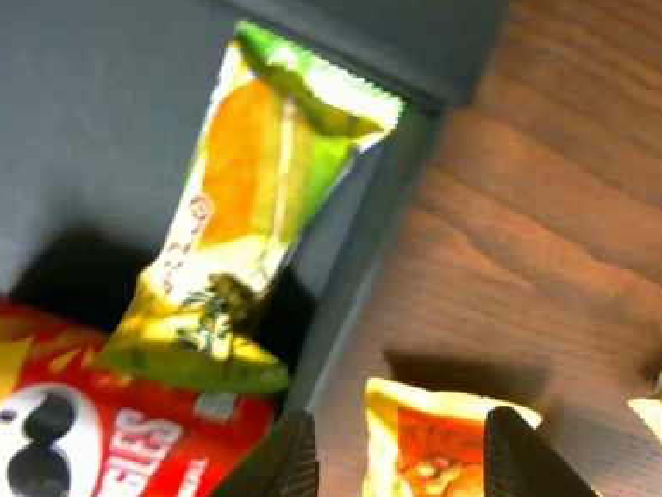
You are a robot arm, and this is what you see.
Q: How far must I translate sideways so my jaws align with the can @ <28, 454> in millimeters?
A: left 95mm
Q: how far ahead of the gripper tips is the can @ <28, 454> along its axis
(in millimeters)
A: 36mm
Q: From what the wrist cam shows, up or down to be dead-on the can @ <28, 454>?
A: down
